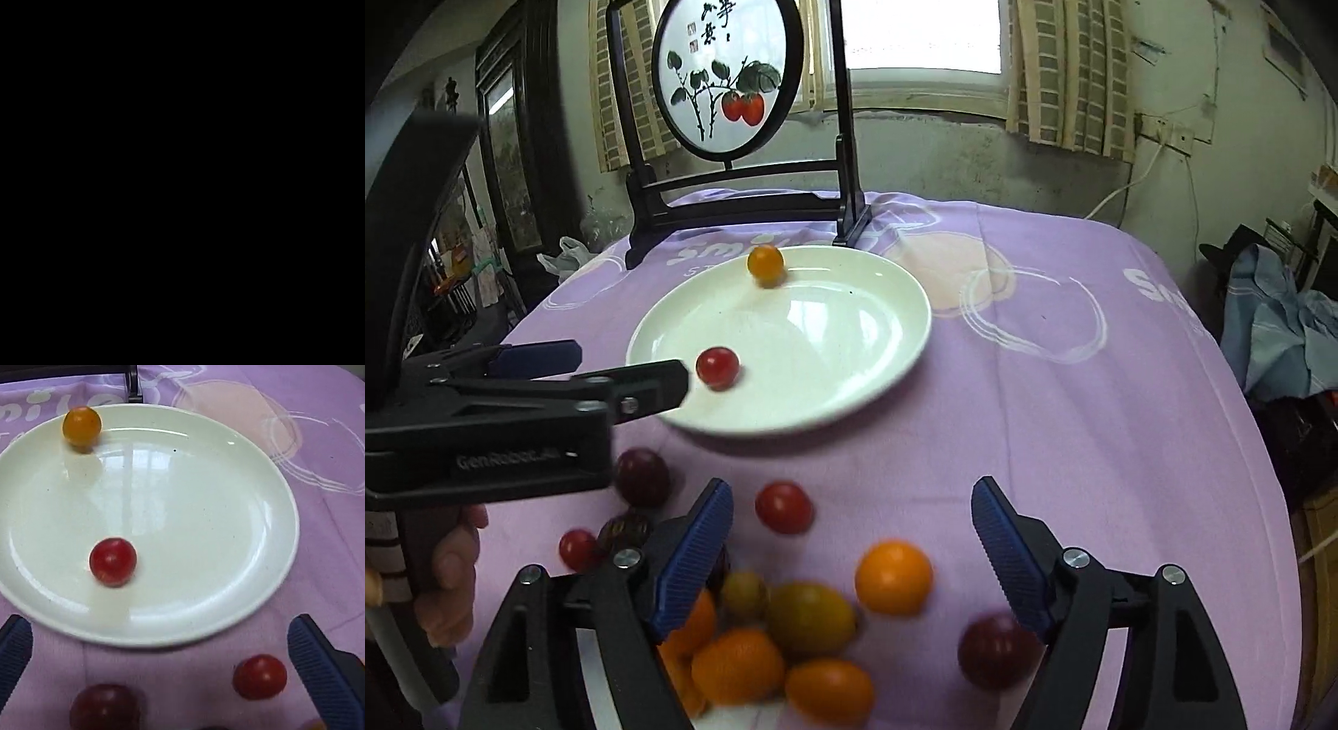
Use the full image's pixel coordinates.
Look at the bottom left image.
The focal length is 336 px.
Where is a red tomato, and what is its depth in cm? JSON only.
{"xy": [113, 561], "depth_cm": 21.4}
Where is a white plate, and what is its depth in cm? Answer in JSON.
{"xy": [252, 497], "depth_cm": 29.3}
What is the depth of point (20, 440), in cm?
28.9
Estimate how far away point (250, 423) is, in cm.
37.4
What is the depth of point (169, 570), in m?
0.244
